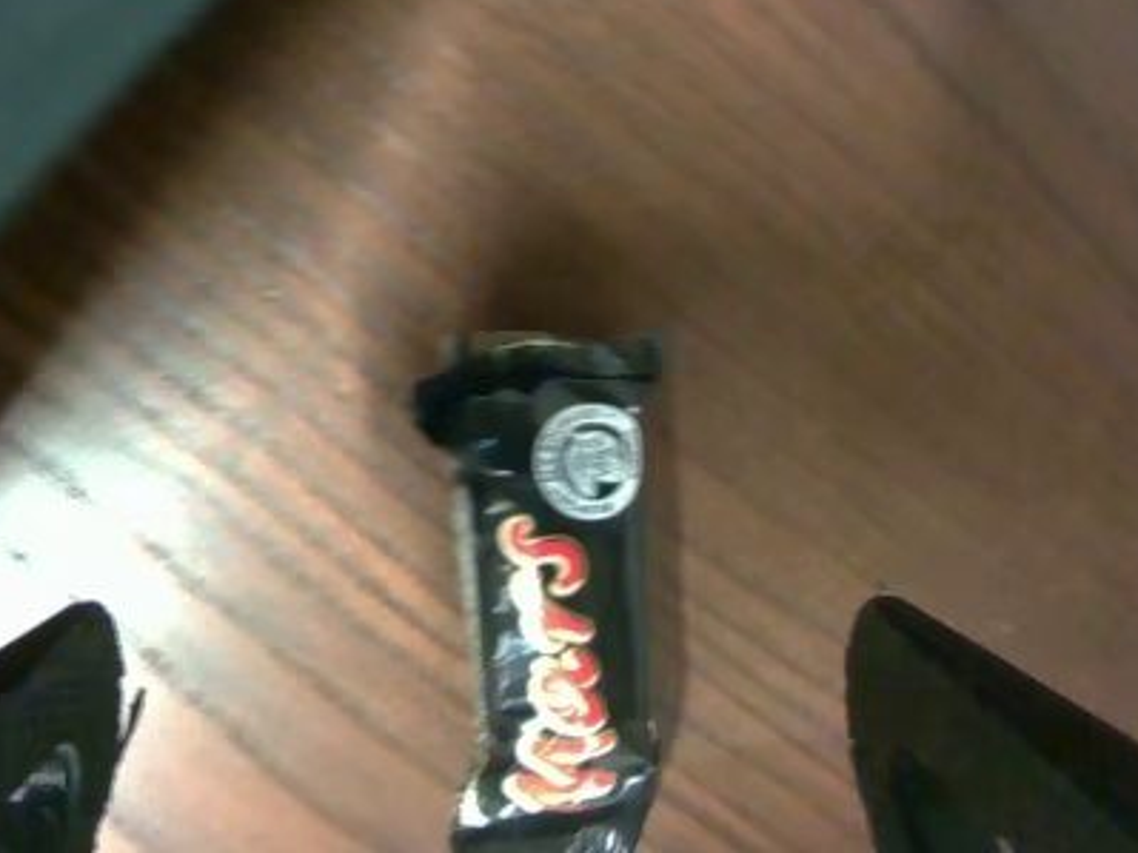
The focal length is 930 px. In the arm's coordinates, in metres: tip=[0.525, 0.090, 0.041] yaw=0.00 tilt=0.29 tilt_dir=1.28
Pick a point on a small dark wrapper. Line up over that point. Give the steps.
Small dark wrapper: at (531, 406)
Going straight down, the gripper lands at: (447, 540)
Offset right in the picture: about 0.011 m
Offset up in the picture: about 0.021 m
Picture right, in the arm's axes = (cos(yaw), sin(yaw)) = (cos(0.00), sin(0.00)) = (1.000, 0.000)
Picture up, in the arm's axes = (-sin(yaw), cos(yaw)) = (0.000, 1.000)
Move = offset right * picture right + offset up * picture up = 0.011 * (1.000, 0.000) + 0.021 * (0.000, 1.000) = (0.011, 0.021) m
New position = tip + move = (0.525, 0.090) + (0.011, 0.021) = (0.536, 0.111) m
Distance to move = sqrt(0.011^2 + 0.021^2) = 0.024 m
Lined up before the move (within 0.02 m)? 0.024 >= 0.02, so no
